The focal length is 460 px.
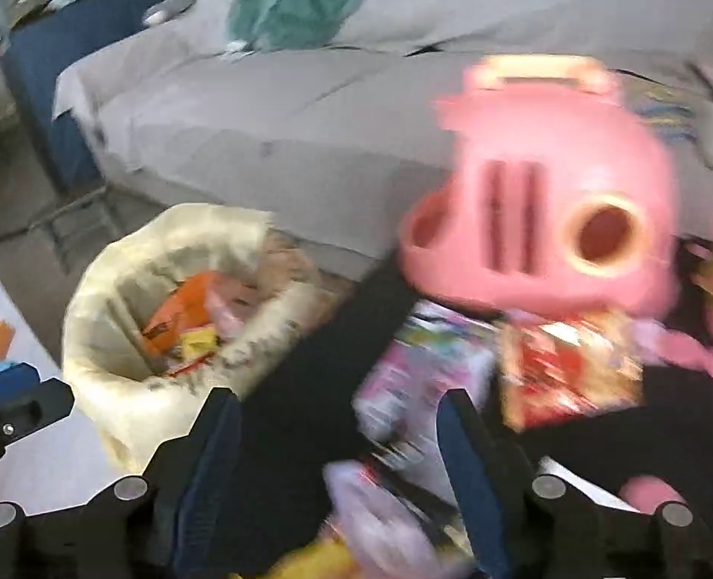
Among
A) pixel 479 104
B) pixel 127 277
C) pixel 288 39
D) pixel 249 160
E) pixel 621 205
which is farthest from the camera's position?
pixel 288 39

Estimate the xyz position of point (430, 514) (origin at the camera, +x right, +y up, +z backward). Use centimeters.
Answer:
(3.8, -11.3, -21.3)

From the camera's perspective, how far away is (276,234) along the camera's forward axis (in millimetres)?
405

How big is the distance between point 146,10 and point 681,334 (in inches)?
90.07

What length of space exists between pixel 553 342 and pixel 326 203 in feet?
2.326

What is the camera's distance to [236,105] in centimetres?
109.0

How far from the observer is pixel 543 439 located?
0.807ft

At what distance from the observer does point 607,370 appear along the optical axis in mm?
254

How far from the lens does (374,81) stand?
1.033 meters

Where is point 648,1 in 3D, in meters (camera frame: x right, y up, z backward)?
(0.689, 0.658, -0.757)

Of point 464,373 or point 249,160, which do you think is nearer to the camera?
point 464,373

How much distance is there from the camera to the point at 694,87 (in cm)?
74.3

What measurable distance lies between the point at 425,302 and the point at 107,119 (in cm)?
157.0

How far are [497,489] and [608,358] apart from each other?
223 mm

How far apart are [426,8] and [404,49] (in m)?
0.146

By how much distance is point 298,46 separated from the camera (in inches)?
55.40

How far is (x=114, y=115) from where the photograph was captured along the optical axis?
1391 millimetres

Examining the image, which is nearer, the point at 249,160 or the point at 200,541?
the point at 200,541

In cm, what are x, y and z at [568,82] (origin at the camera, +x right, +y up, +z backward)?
(14.3, 13.7, -26.4)

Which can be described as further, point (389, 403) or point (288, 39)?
point (288, 39)

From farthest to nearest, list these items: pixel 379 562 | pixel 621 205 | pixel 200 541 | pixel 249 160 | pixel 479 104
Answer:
pixel 249 160, pixel 479 104, pixel 621 205, pixel 379 562, pixel 200 541

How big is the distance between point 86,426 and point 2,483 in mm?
137

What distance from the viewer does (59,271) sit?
1.442 metres
